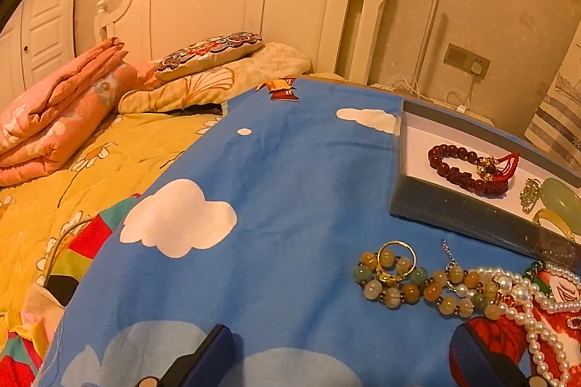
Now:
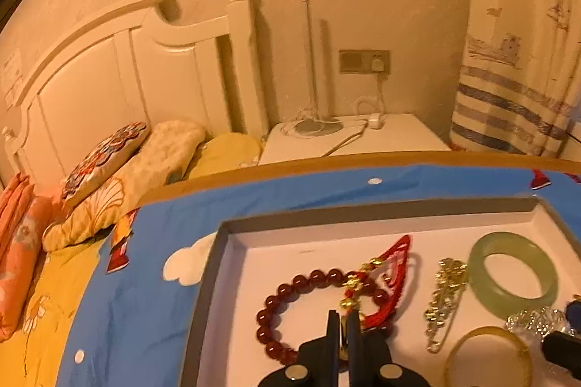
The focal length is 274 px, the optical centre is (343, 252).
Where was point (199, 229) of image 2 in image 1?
[365, 104]
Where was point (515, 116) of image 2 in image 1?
[575, 150]
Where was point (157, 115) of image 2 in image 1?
[268, 36]
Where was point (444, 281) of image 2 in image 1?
[529, 186]
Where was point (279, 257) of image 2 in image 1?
[432, 137]
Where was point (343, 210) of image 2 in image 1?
[478, 128]
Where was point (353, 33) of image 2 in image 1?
[466, 35]
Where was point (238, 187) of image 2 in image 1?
[390, 95]
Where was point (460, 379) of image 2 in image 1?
hidden
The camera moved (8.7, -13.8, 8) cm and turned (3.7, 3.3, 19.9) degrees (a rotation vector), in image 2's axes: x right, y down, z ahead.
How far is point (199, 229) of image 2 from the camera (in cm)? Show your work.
In image 1: (365, 104)
Lens distortion: too large to triangulate
Estimated depth ≈ 23.7 cm
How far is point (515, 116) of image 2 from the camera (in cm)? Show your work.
In image 1: (575, 150)
Lens distortion: too large to triangulate
Estimated depth ≈ 56.7 cm
